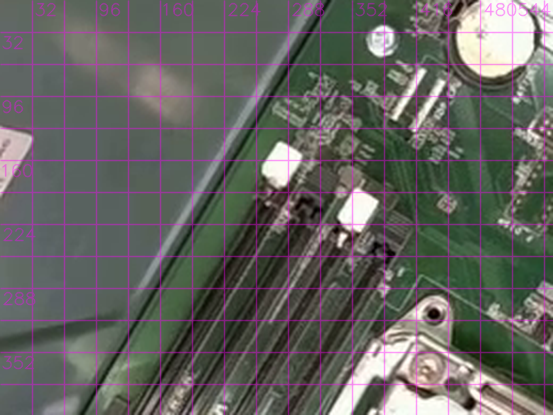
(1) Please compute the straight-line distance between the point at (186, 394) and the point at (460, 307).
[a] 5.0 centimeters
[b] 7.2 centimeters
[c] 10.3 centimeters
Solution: [b] 7.2 centimeters
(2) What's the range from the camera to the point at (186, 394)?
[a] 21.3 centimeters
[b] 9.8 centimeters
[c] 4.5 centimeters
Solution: [a] 21.3 centimeters
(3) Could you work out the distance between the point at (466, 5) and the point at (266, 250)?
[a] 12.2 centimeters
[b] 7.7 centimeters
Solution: [b] 7.7 centimeters
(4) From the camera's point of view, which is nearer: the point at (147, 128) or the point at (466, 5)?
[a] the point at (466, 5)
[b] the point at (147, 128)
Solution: [b] the point at (147, 128)
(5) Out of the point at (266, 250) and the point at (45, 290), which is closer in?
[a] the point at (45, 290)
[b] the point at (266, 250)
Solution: [a] the point at (45, 290)
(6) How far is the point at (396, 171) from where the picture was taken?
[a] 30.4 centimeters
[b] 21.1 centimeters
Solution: [b] 21.1 centimeters
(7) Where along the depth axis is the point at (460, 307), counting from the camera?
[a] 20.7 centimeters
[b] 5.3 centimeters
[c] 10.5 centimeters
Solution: [a] 20.7 centimeters
